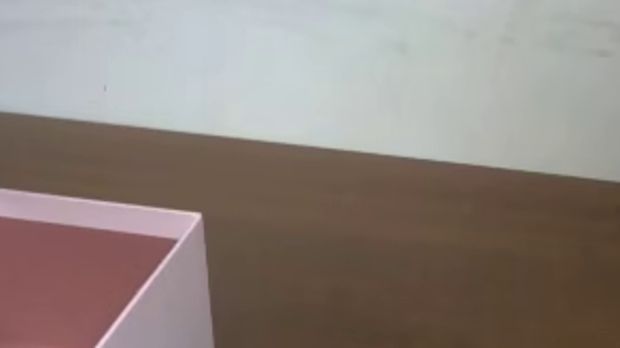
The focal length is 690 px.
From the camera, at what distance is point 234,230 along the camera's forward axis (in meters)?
0.51

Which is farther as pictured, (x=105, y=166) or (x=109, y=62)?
(x=109, y=62)

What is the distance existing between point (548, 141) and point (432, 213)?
5.50 inches

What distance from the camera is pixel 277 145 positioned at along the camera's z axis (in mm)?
652

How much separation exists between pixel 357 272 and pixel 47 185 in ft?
0.86

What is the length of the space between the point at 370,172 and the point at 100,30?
0.26 meters

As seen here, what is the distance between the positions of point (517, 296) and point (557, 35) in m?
0.24

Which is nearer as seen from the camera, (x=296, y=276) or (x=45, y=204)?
(x=45, y=204)

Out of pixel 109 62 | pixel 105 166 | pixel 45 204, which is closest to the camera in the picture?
pixel 45 204

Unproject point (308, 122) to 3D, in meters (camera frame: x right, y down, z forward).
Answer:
(0.002, -0.046, 0.638)

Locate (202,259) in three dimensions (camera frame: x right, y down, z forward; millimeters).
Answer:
(-49, 41, 336)

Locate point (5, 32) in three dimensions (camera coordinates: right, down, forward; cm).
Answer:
(-26.1, -12.1, 67.4)

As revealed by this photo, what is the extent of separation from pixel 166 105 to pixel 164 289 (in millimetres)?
390

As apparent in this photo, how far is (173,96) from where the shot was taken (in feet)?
2.17

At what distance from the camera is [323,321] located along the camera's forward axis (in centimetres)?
40.9

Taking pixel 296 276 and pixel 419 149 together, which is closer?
pixel 296 276

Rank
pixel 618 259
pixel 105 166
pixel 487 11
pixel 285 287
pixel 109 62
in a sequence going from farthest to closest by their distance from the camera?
1. pixel 109 62
2. pixel 105 166
3. pixel 487 11
4. pixel 618 259
5. pixel 285 287

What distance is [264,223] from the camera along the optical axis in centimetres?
51.6

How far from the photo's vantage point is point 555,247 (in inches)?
19.14

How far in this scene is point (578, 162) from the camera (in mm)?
589

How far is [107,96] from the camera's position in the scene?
26.66 inches

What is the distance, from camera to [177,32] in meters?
0.63

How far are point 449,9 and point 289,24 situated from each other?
0.14 metres
